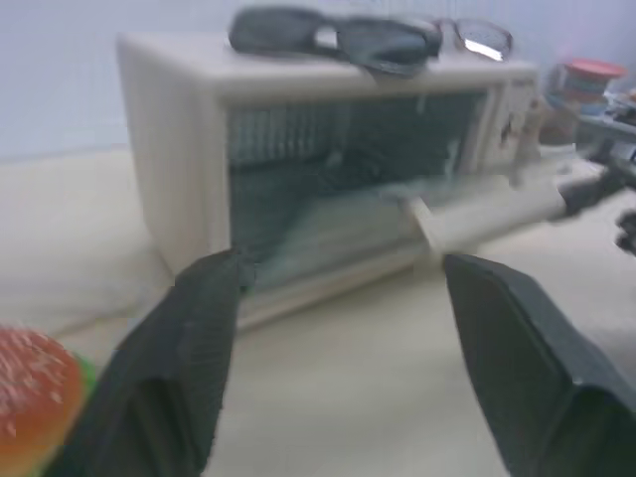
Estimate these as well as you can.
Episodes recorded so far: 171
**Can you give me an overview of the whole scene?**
A white appliance resembling a toaster oven sits on a pale surface, with sunglasses and another pair of glasses on top. Its door is open, and a pale, rod-like object with dark parts extends in from the right. Two dark gripper fingers are in the foreground, with a rounded red and green object at the lower left.

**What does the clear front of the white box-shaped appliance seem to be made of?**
Glass or clear plastic

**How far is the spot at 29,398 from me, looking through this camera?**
about 17.5 centimetres

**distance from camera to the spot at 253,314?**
about 26.6 centimetres

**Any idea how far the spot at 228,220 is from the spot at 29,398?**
about 12.9 centimetres

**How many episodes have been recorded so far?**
So far, 171 episodes have been recorded.

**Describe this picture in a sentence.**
A gripper's two dark fingers point toward a white box-shaped appliance, like a toaster oven, with its see-through door partly open and glasses lying on top.

